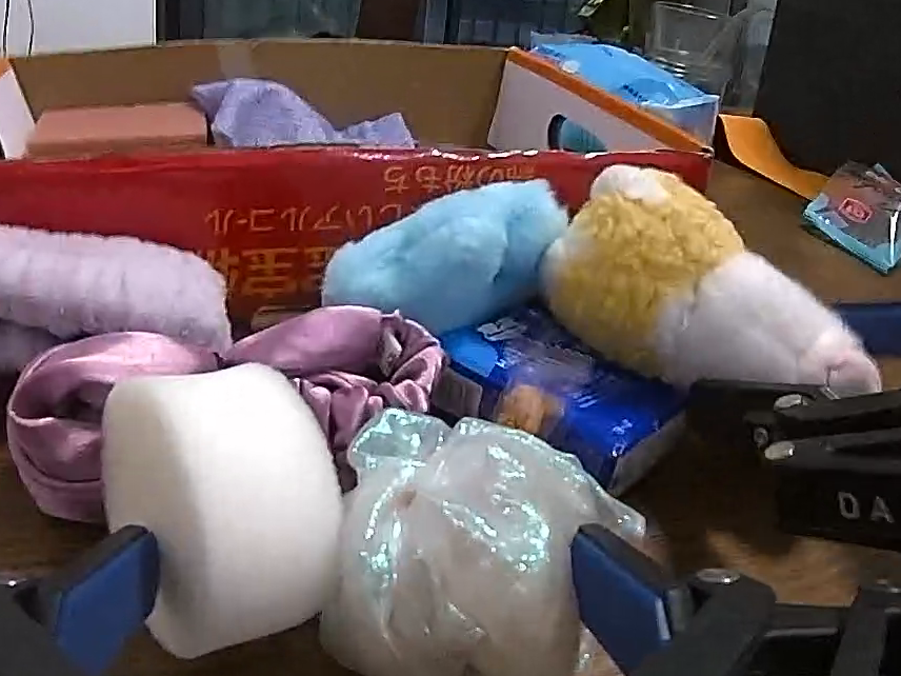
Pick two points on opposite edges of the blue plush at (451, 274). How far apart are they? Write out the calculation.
Actual size ~ 3.8 cm
Edge pixels: (423, 206), (472, 324)
Size in the image = sqrt((472 - 423)**2 + (324 - 206)**2) = 128 px
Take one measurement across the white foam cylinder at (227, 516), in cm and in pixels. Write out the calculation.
Actual size ~ 5.1 cm
Edge pixels: (185, 375), (264, 635)
Size in the image = sqrt((264 - 185)**2 + (635 - 375)**2) = 272 px
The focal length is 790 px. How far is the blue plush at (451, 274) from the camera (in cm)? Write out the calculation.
Distance from the camera = focal length * actual size / size in the image = 790 * 3.8 / 128 = 23.5 cm
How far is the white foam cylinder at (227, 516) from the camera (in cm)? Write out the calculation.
Distance from the camera = focal length * actual size / size in the image = 790 * 5.1 / 272 = 14.8 cm
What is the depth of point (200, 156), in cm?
25.5
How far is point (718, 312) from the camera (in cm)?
20.8
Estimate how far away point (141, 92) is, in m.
0.44
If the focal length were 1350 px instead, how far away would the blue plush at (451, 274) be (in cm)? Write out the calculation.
Distance from the camera = focal length * actual size / size in the image = 1350 * 3.8 / 128 = 40.1 cm
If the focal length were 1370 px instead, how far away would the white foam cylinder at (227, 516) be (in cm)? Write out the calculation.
Distance from the camera = focal length * actual size / size in the image = 1370 * 5.1 / 272 = 25.7 cm
